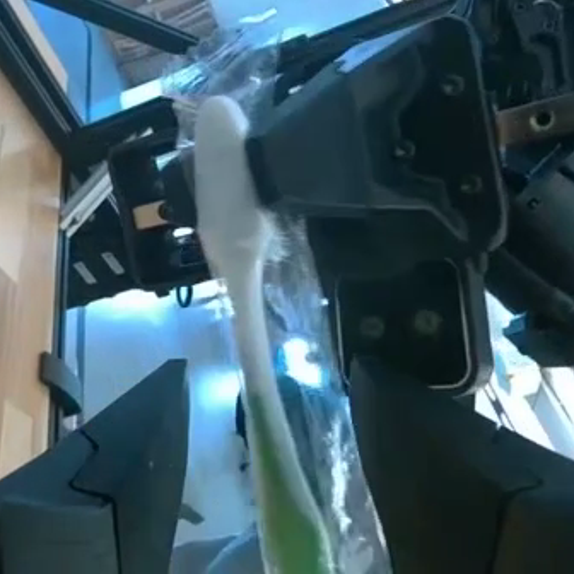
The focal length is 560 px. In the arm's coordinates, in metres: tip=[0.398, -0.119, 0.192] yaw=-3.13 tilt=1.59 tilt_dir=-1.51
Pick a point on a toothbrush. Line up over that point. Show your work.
Toothbrush: pixel (234, 222)
Spot straight below the gripper: (276, 368)
Gap right in the picture ≈ -0.030 m
Gap up in the picture ≈ -0.003 m
Picture right, in the arm's axes = (cos(yaw), sin(yaw)) = (cos(-3.13), sin(-3.13)) = (-1.000, -0.012)
Picture up, in the arm's axes = (-sin(yaw), cos(yaw)) = (0.012, -1.000)
Move = gap right × picture right + gap up × picture up = -0.030 × (-1.000, -0.012) + (-0.003) × (0.012, -1.000) = (0.030, 0.003) m
Target = tip + move = (0.398, -0.119) + (0.030, 0.003) = (0.428, -0.116) m
Distance to move = √(0.030² + 0.003²) = 0.030 m
Already lined up (within 0.02 m)? 0.030 ≥ 0.02, so no
